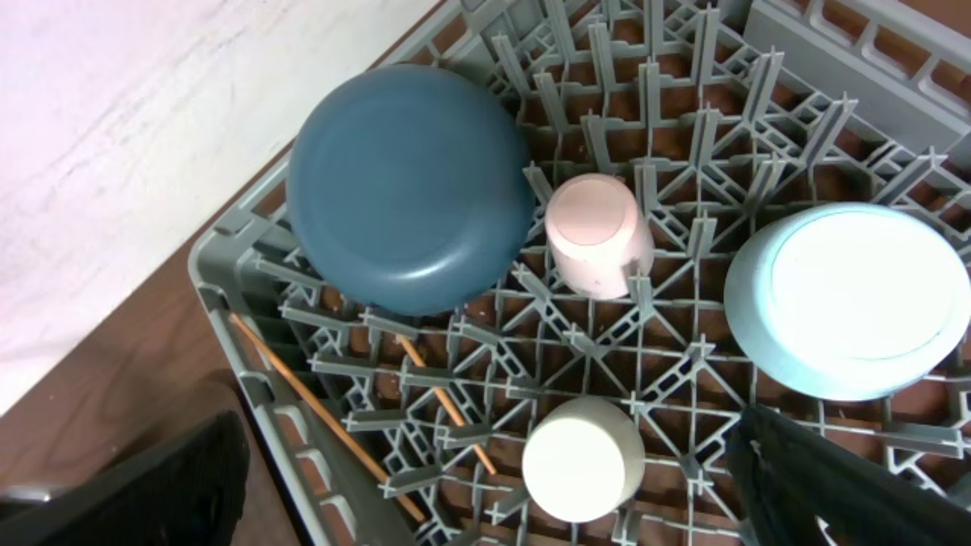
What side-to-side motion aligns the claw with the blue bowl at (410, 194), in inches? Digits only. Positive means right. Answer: -2.1
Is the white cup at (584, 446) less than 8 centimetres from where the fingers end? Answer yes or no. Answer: No
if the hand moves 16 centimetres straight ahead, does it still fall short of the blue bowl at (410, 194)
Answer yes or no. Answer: Yes
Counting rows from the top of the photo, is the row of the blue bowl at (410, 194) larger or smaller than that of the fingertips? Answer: Smaller
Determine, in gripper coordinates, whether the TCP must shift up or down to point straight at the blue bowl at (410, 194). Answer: down
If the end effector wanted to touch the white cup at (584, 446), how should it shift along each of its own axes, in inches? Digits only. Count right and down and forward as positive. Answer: (2.2, 5.2, 5.4)
